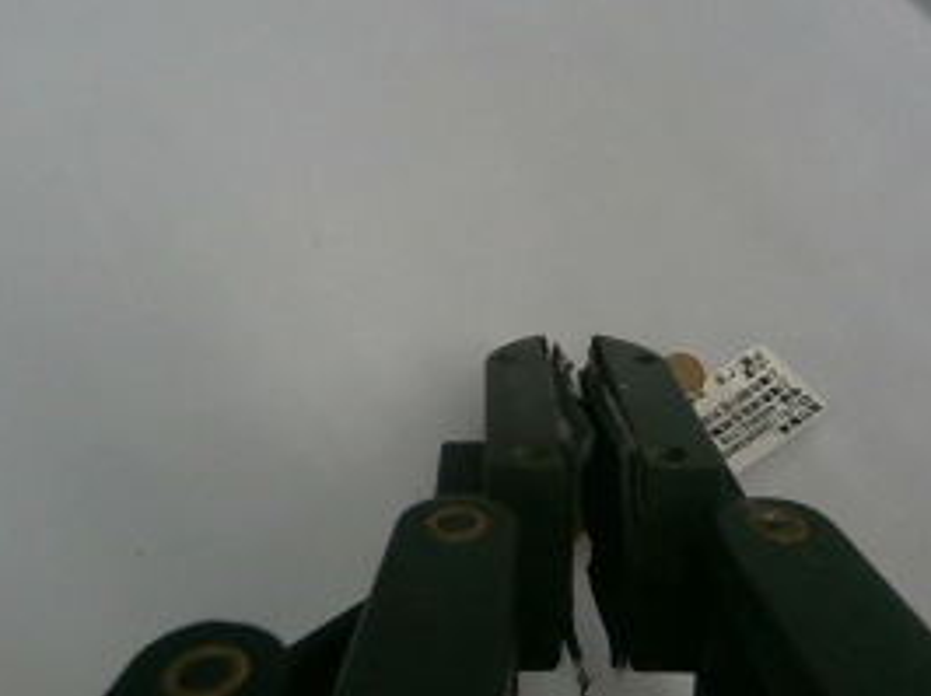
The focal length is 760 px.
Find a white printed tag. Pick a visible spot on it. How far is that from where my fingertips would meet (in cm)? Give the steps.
Where the fingertips would meet: pixel (566, 404), depth ≈ 11.2 cm
White printed tag: pixel (761, 403), depth ≈ 11.6 cm
Forward = object depth - fingertip depth = 11.6 - 11.2 = 0.4 cm
Right of the fingertips ≈ 3.0 cm
Down from the fingertips ≈ 0.0 cm
Distance = √(forward² + right² + down²) = √(0.4² + 3.0² + 0.0²) = 3.0 cm
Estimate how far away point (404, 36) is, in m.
0.13
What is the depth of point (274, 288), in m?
0.12
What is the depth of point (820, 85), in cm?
13.2
